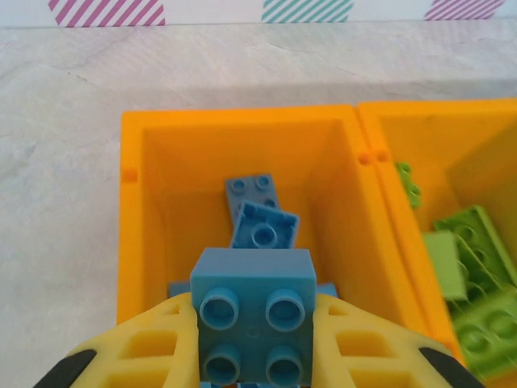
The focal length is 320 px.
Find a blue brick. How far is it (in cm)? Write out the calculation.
Position in the image: (254, 295)
Edge pixels: (199, 317), (312, 318)
Size in pixels = √((312 - 199)² + (318 - 317)²) = 113 px
Actual size ≈ 2.7 cm
Depth = focal length · actual size / size in pixels = 320 · 2.7 / 113 = 7.6 cm
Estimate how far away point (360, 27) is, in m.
0.314
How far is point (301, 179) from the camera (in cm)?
21.6
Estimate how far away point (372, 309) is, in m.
0.151
